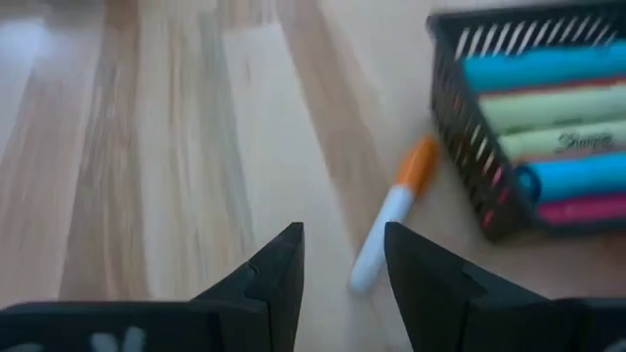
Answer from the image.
Is the orange-and-white marker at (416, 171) within 2cm of the gripper's line of approach?
nope
What's the left-right and up-down distance between where the gripper is pointing and the black bin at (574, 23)?
right: 11.9cm, then up: 7.2cm
How much further along its pointing direction must the tool tip go to reach the level of the orange-and-white marker?
5.1cm
Forward distance along the gripper's axis, fingertips to the black bin?
7.9cm
